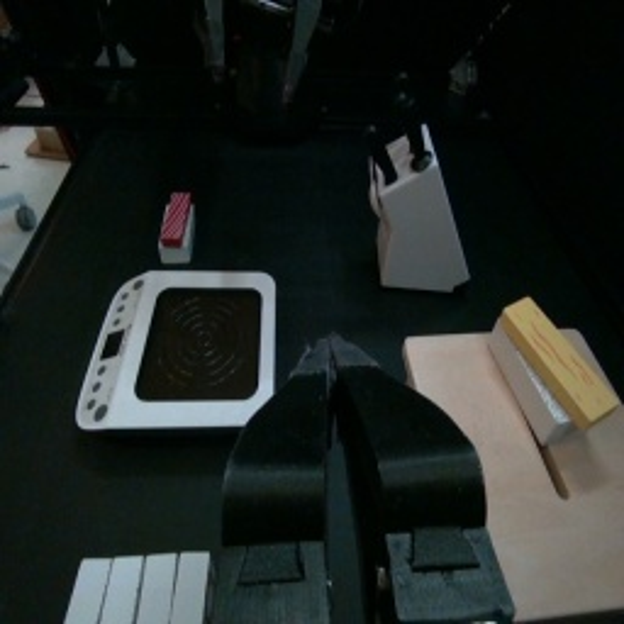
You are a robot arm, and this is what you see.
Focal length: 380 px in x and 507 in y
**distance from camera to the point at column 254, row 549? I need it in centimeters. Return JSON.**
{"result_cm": 7.1}

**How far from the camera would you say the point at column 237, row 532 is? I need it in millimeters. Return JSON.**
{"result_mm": 71}

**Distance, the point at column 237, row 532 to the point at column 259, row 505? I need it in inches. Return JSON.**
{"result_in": 0.2}

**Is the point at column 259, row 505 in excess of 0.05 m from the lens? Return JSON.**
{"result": true}

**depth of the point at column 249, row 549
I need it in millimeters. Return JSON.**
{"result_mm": 71}

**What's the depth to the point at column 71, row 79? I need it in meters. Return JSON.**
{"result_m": 0.671}

